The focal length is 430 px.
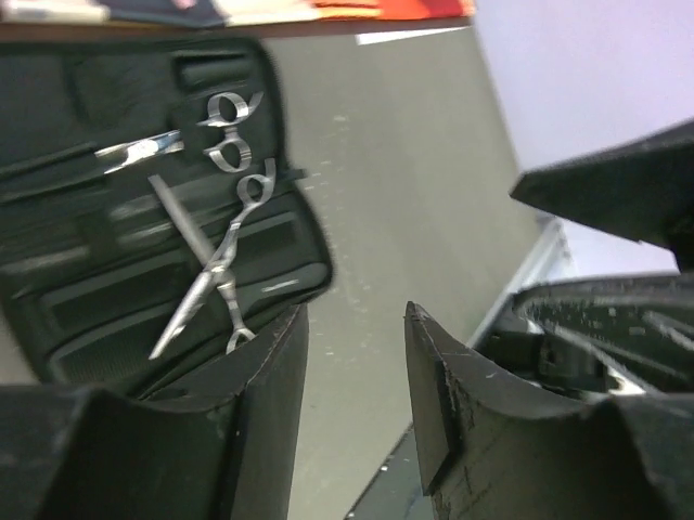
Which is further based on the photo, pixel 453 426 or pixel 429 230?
pixel 429 230

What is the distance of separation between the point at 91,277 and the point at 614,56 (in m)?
0.665

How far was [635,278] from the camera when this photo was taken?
12.4 centimetres

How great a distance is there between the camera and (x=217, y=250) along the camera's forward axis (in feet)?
0.983

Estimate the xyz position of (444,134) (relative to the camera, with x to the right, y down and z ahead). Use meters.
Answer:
(0.113, -0.156, 0.524)

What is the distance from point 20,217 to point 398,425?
0.367 metres

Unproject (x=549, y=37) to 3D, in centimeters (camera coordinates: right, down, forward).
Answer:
(28.1, -31.9, 59.9)

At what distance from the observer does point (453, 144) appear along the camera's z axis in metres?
0.536

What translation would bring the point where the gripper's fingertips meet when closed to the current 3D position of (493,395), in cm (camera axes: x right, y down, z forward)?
(2.3, 0.4, -7.7)

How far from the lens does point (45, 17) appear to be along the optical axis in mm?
238

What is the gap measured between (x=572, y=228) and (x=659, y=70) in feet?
0.899

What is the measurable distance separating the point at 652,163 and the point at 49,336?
297 millimetres

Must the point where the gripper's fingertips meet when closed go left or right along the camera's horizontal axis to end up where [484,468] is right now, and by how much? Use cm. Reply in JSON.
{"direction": "right", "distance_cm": 1.7}

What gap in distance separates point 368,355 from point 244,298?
155mm

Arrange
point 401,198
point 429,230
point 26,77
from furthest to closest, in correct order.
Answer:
1. point 429,230
2. point 401,198
3. point 26,77

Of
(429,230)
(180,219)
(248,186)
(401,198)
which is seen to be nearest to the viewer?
(180,219)

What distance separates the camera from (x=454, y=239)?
52.7 centimetres

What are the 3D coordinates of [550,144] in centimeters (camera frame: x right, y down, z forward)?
(31.9, -18.8, 67.9)

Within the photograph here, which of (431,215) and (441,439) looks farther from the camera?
(431,215)

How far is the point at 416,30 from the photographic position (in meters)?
0.494

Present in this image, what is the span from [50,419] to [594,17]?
0.712 m

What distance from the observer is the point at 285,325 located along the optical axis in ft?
0.400

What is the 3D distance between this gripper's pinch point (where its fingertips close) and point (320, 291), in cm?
21.5

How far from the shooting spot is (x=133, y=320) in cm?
25.8

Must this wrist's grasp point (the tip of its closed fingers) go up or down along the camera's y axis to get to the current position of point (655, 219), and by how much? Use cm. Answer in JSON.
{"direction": "up", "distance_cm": 3.6}

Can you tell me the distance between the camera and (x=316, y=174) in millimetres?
381

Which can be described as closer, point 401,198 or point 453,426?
point 453,426
